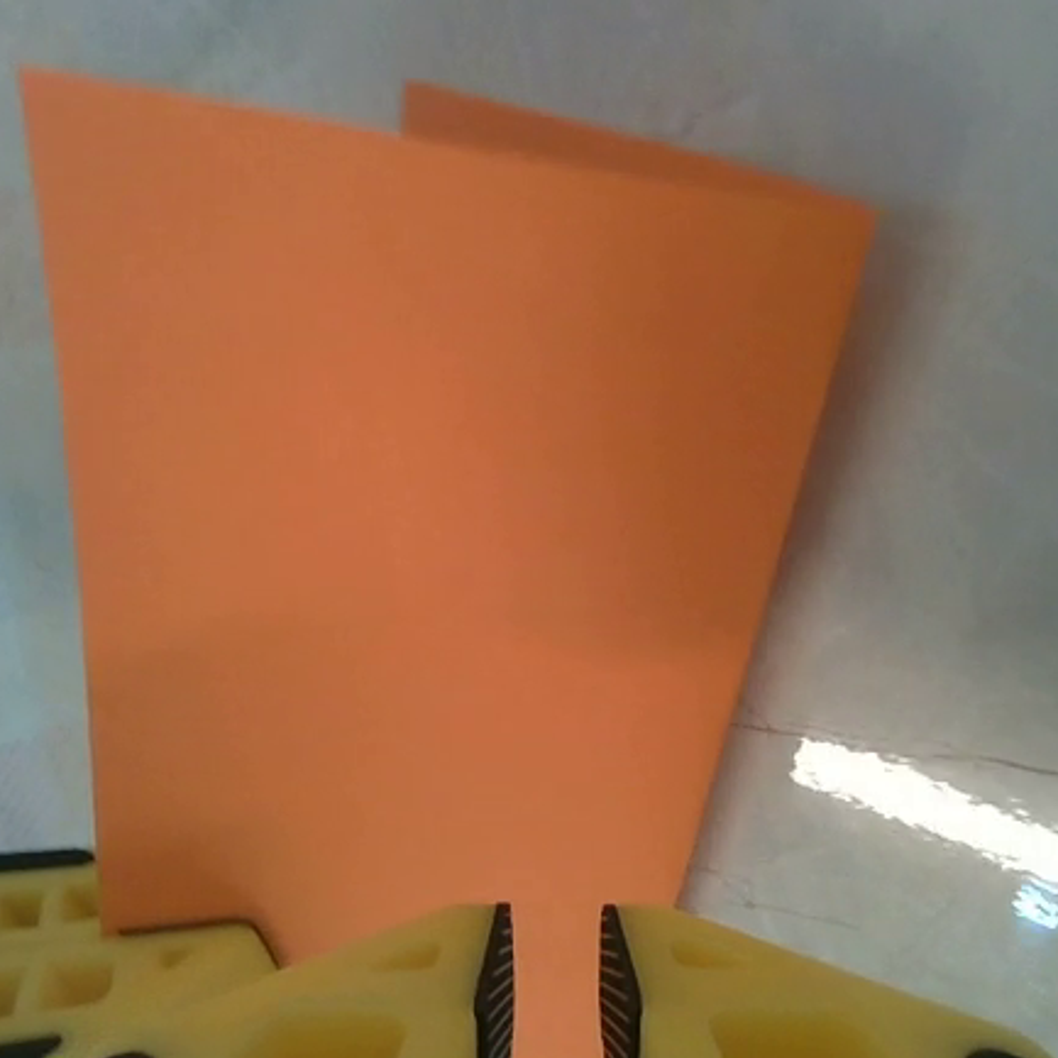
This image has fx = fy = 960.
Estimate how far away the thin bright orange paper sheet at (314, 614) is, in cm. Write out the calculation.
Physical size ≈ 13.7 cm
Edge pixels: (228, 915), (464, 99)
Apparent size = √((464 − 228)² + (915 − 99)²) = 849 px
Distance = focal length × physical size / apparent size = 960 × 13.7 / 849 = 15.5 cm
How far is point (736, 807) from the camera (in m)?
0.141
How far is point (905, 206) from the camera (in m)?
0.104
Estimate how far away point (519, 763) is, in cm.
14.5
